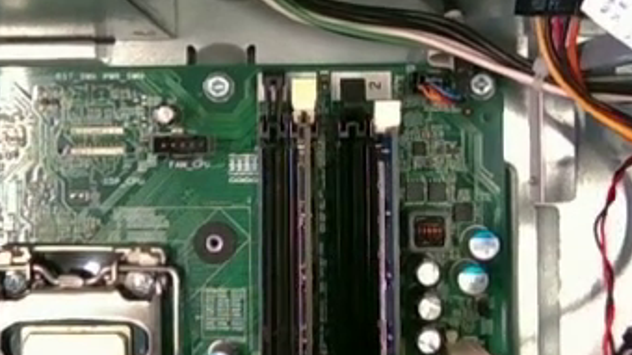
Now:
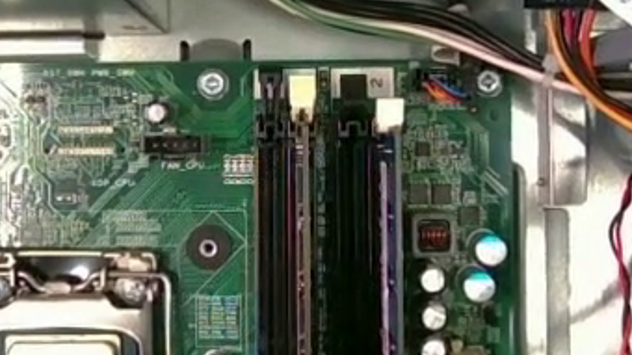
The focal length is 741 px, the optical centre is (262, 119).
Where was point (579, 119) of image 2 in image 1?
[568, 120]
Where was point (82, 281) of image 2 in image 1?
[94, 275]
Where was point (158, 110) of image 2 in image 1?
[167, 112]
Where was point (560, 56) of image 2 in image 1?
[549, 61]
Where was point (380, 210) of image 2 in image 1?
[378, 208]
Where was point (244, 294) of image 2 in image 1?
[248, 287]
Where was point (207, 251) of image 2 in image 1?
[213, 246]
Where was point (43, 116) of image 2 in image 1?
[57, 117]
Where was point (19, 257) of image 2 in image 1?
[34, 252]
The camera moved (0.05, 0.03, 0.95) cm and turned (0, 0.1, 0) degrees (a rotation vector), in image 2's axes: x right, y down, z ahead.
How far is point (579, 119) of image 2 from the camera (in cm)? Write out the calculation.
Same point in image 1: (568, 120)
Lens distortion: small
With the camera's turn undone = (568, 120) rotated by (0, -0.1, 0) degrees = (566, 120)
Shift in x = 566 - 579 = -13 px
Pixels from centre = 566 - 262 = 304 px
Depth = (focal length * move right - pixels from centre * move ahead) / shift = (741 * 0.05 - 304 * 0.95) / (-13) = (37.05 - 288.8) / (-13) = -251.75 / (-13) = 19.4 cm
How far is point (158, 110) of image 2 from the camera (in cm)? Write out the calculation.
Same point in image 1: (167, 112)
Lens distortion: small
With the camera's turn undone = (167, 112) rotated by (0, -0.1, 0) degrees = (166, 112)
Shift in x = 166 - 158 = 8 px, too small to triangulate
Depth by eye ≈ 19.4 cm
